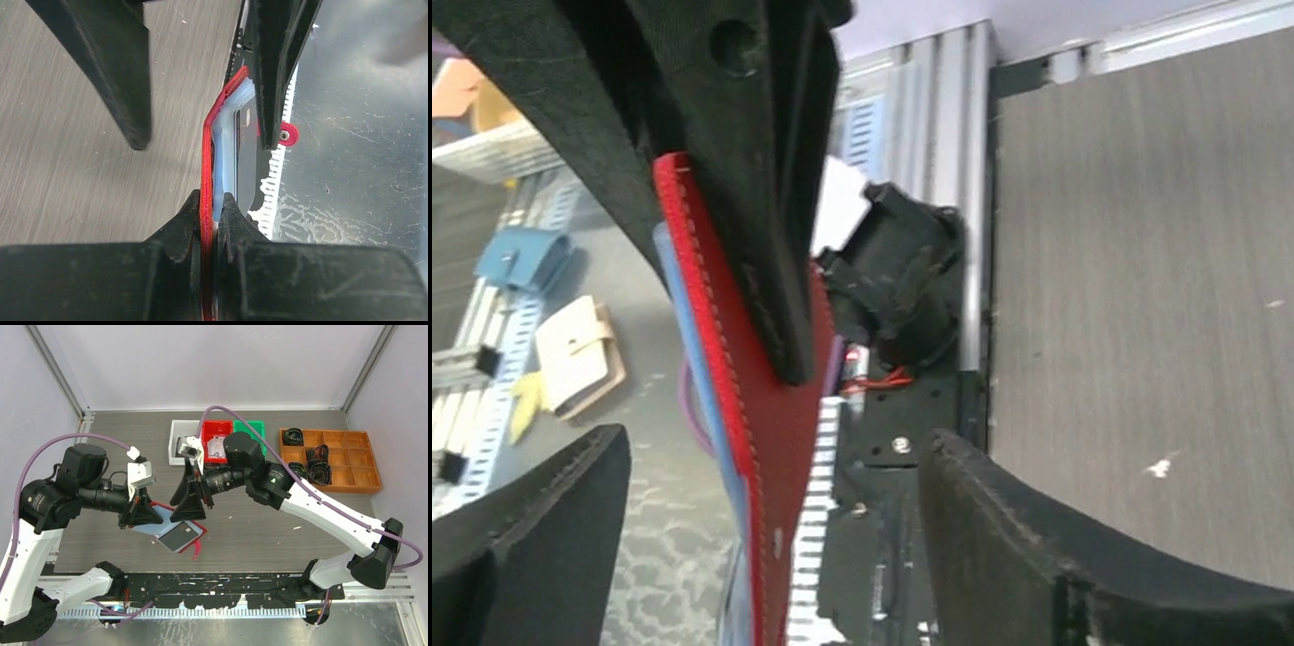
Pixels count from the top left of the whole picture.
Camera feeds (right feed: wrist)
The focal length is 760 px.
Q1. Work out how much farther point 636,298 lies from the camera than the card holder @ 777,411 does.
A1. Relative to the camera, point 636,298 is deeper than the card holder @ 777,411 by 0.556 m.

Q2. Can you tell if point 1258,158 is more than 0.3 m away from the camera?
A2. yes

Q3. From the camera's point of view, is point 1148,37 more than 0.29 m away?
A3. yes

